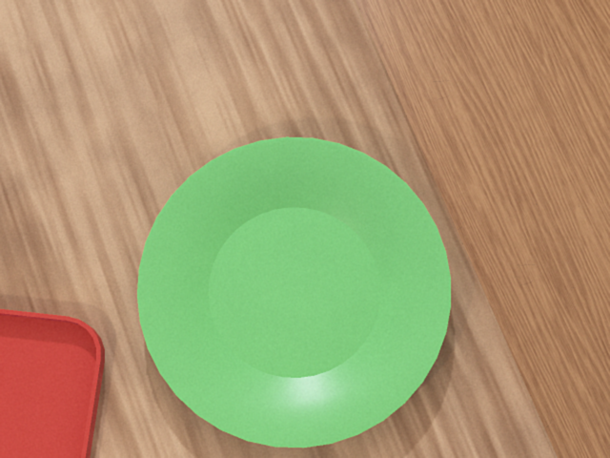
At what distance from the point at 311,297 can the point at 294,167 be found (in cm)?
7.0

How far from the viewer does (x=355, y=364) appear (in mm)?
497

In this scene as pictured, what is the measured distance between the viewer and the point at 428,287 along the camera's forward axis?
499mm

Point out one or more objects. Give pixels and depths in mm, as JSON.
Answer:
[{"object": "plate", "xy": [294, 292], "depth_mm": 508}]

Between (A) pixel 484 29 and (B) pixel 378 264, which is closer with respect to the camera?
(B) pixel 378 264

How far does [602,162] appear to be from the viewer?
1474 millimetres

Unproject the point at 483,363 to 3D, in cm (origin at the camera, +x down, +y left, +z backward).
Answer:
(7.1, -9.5, -50.5)

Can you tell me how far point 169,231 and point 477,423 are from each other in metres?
0.190

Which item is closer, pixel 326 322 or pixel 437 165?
pixel 326 322

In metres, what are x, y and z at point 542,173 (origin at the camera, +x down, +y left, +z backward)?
(-0.086, -0.367, -1.469)

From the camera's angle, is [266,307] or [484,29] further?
[484,29]

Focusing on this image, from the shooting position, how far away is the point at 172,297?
49.8cm

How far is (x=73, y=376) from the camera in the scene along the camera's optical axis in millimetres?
497

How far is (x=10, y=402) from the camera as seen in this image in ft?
1.621

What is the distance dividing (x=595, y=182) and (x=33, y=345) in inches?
44.84

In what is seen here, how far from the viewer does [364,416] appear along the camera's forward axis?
482 millimetres

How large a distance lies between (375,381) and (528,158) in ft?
3.439

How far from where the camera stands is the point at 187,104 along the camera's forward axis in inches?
21.08
